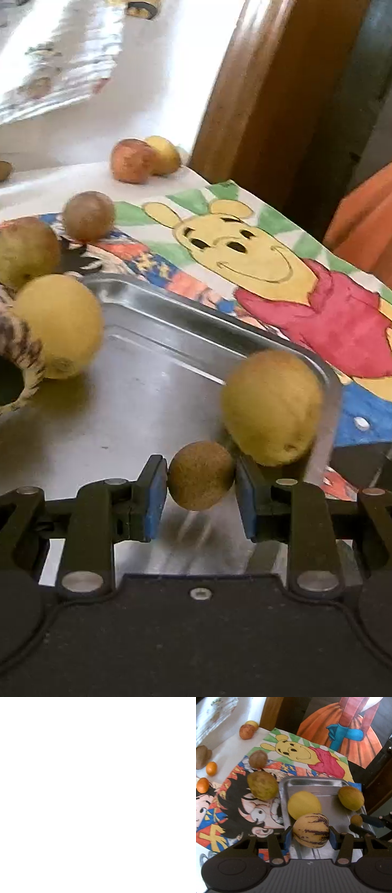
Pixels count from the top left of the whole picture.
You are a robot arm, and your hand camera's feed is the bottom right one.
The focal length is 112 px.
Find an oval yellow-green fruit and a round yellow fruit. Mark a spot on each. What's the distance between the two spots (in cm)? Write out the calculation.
Oval yellow-green fruit: at (351, 798), depth ≈ 23.6 cm
Round yellow fruit: at (303, 804), depth ≈ 18.0 cm
Difference in the image plane ≈ 10.1 cm
Depth difference = 23.6 − 18.0 = 5.6 cm
Total distance = √(difference in the image plane² + depth difference²) = √(10.1² + 5.6²) = 11.5 cm
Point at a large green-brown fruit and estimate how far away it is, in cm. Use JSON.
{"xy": [262, 785], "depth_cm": 17.2}
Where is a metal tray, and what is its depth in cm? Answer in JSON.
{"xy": [314, 783], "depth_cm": 27.9}
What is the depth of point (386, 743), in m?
0.594
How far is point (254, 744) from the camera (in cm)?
31.0
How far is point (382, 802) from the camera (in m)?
0.708
